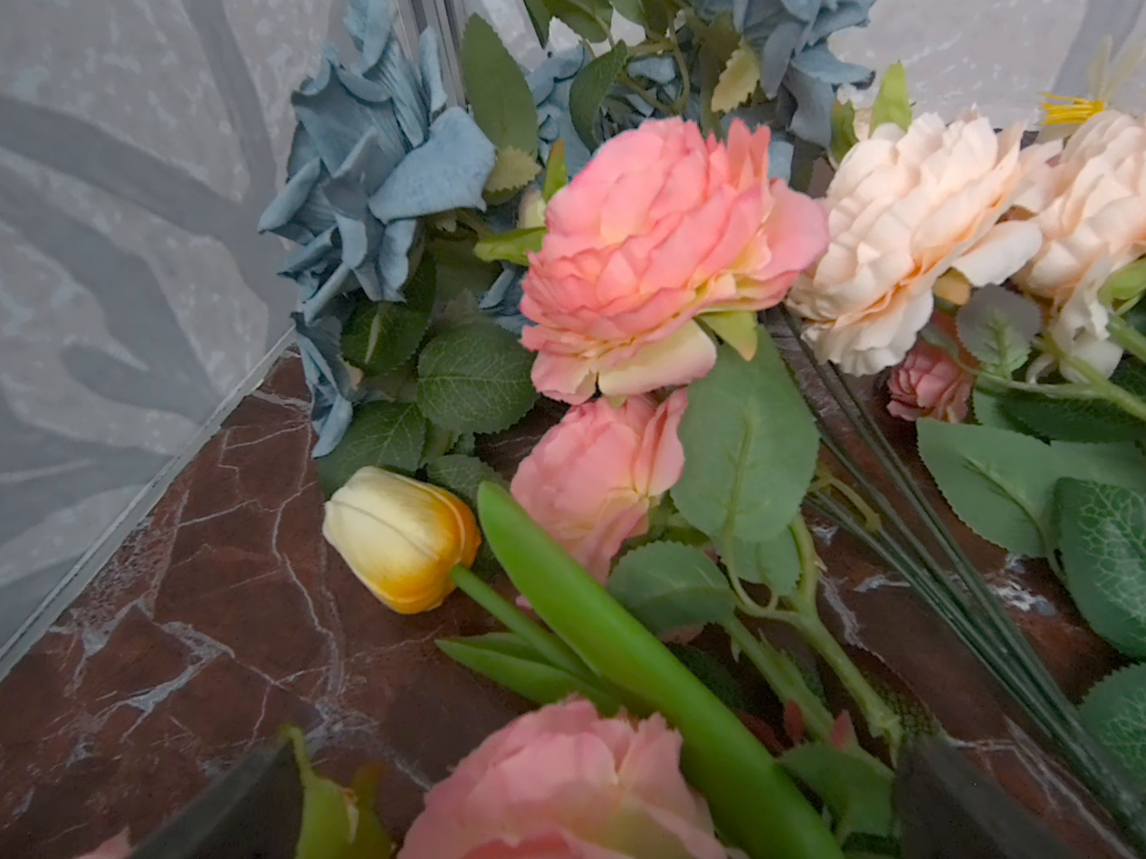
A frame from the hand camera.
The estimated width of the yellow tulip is 4.0 centimetres.
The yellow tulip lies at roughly 16.1 centimetres from the camera.
